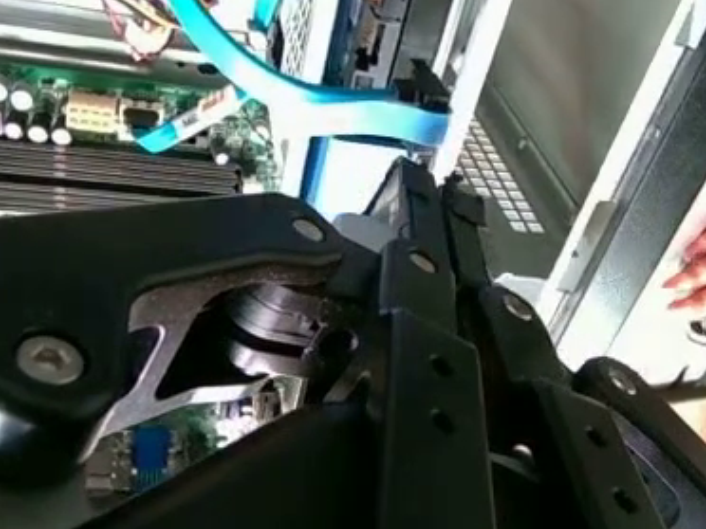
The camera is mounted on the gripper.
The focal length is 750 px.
Looking through the camera, the point at (682, 218) is about twenty centimetres away.
The distance from the camera to the point at (551, 296) is twenty-two centimetres.
The point at (479, 162) appears at a camera distance of twenty-nine centimetres.
